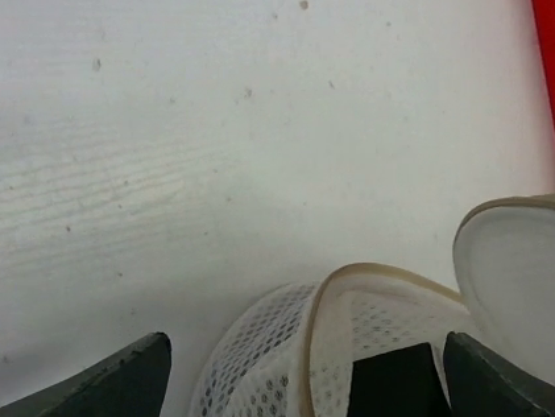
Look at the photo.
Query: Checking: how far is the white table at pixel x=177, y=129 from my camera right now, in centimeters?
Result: 25.2
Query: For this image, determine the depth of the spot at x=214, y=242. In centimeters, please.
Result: 25.6
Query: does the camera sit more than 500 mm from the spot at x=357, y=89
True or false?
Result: false
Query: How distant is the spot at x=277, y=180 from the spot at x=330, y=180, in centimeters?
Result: 3.7
